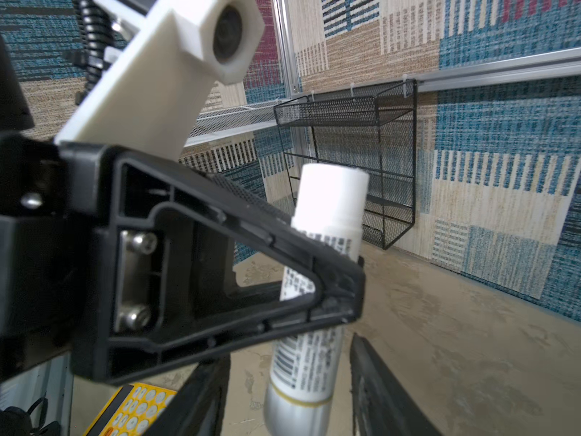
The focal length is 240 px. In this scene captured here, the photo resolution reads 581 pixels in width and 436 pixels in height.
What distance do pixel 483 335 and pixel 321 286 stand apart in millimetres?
492

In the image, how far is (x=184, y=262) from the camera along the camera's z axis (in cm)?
8.4

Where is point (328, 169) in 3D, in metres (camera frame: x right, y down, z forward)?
(0.012, -0.015, 0.079)

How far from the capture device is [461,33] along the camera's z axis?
0.41 m

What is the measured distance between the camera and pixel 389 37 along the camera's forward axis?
502 millimetres

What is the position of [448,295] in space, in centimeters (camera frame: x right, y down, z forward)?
(32.0, 14.7, 49.7)

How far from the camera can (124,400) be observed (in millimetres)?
409

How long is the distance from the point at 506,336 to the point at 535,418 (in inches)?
4.64

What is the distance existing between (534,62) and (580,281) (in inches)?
13.71

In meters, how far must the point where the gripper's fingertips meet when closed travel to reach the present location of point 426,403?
0.37

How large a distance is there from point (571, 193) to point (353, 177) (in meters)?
0.53

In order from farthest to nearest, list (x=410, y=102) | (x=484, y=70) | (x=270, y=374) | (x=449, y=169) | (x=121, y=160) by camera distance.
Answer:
(x=449, y=169)
(x=410, y=102)
(x=484, y=70)
(x=270, y=374)
(x=121, y=160)

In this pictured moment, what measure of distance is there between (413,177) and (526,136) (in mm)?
186

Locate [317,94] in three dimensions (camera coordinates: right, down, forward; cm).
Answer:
(7.4, -32.0, 67.6)

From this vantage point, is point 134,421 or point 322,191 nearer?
point 322,191

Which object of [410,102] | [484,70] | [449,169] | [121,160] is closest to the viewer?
[121,160]

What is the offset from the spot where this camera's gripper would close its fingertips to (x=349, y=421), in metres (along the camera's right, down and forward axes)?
(0.083, 0.215, 0.248)

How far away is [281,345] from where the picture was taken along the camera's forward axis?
8.5 cm

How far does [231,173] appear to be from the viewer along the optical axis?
725mm

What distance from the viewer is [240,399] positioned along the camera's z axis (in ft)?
1.29

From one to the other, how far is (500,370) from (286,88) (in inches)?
31.19

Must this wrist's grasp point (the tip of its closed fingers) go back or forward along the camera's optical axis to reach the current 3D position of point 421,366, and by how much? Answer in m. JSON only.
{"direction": "forward", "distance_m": 0.295}

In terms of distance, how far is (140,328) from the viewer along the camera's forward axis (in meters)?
0.07

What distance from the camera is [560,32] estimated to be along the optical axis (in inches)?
13.13

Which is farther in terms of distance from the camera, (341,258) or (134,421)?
(134,421)

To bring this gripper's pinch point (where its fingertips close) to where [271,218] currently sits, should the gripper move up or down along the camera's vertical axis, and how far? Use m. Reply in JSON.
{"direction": "up", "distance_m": 0.049}

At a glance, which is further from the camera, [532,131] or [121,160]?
[532,131]
